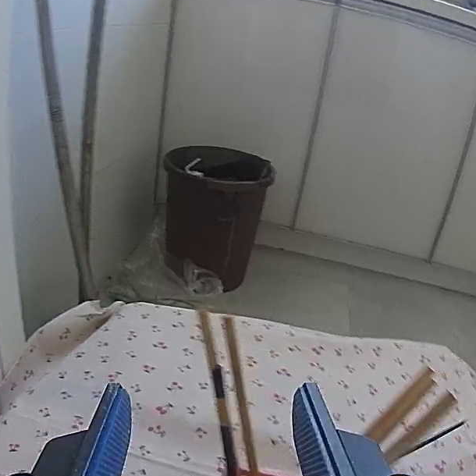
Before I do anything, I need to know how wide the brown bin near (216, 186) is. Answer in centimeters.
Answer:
20.8 centimeters
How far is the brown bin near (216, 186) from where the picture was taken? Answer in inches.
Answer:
38.9 inches
